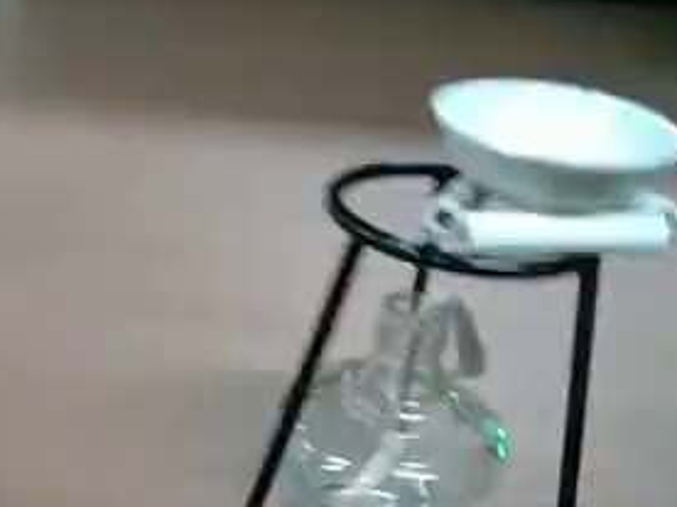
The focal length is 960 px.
what depth is the clay triangle at (555,224) at
Give it in centimeters. 26.4cm.
The alcohol lamp at (391,466) — depth? Give it in centimeters. 31.7cm.
I need the actual distance from the clay triangle at (555,224) to point (155,412), not the on-screen one. Give it in centimeters. 19.6cm.
From point (91,15), how far is the alcohol lamp at (391,466)? Give it in centimeters. 86.4cm.
For point (155,412) and point (548,331), whose distance to the camera is larger? Point (548,331).
Which of the two, point (91,15) or point (251,224), is further from the camera? Point (91,15).
Give the depth of point (192,253) relative to the camera. Give it in centimeters. 53.8cm.
